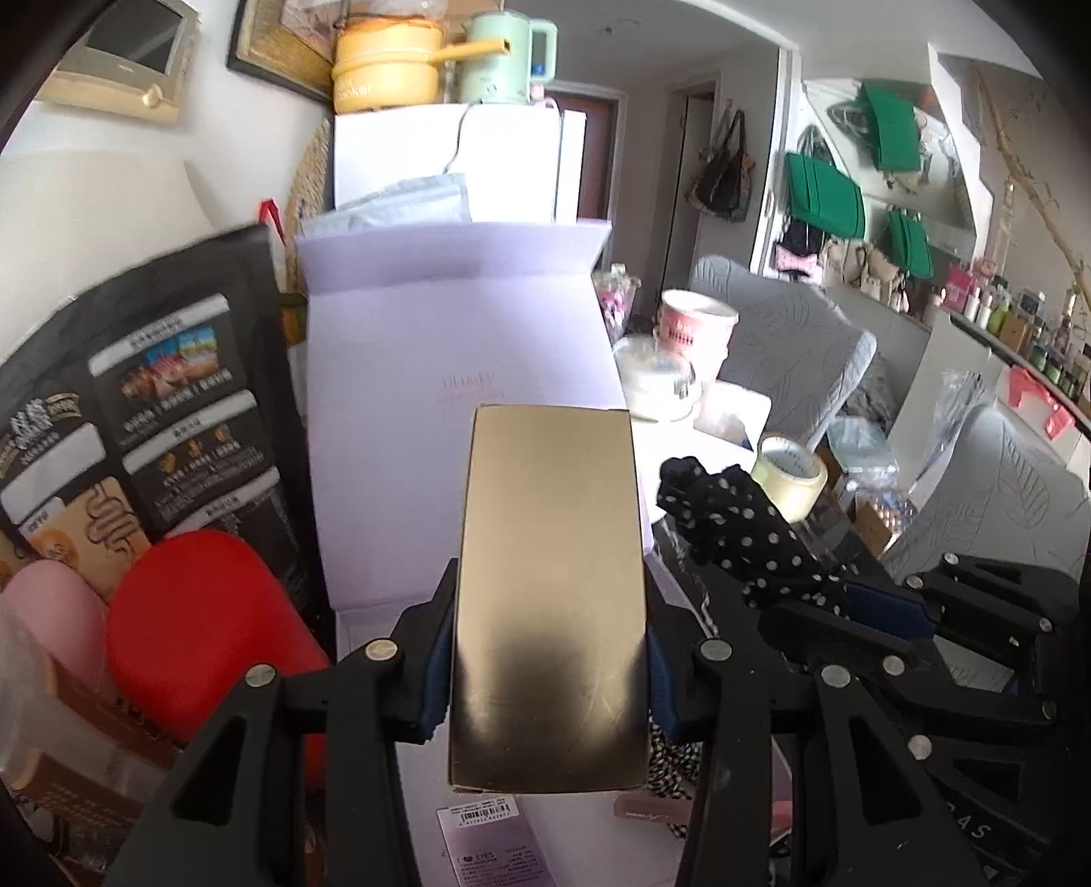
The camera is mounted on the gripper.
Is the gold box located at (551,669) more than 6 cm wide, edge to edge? No
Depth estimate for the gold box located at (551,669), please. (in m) 0.083 m, roughly.
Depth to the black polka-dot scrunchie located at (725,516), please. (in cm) Roughly 11.7 cm.
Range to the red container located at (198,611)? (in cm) It's about 11.6 cm away.
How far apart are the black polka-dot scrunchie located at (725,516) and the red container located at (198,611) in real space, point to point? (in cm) 19.7 cm or so.
